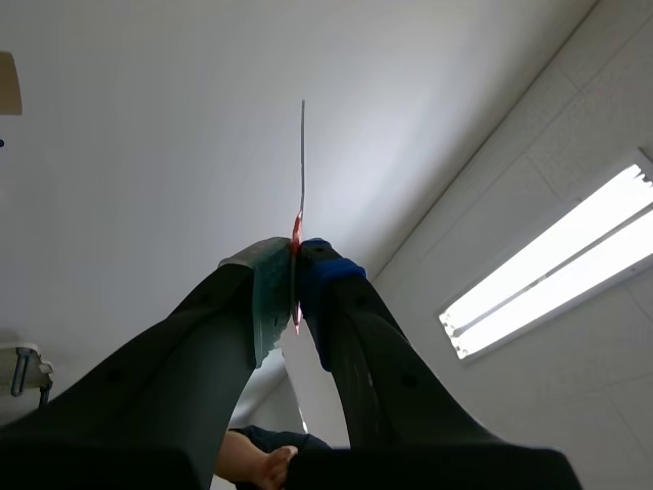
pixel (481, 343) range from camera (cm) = 181
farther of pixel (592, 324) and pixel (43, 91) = pixel (592, 324)
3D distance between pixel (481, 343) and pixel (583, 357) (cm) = 48
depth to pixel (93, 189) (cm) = 123
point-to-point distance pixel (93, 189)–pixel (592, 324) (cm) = 168
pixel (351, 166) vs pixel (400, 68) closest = pixel (400, 68)
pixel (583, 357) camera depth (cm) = 138
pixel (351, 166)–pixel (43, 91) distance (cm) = 96
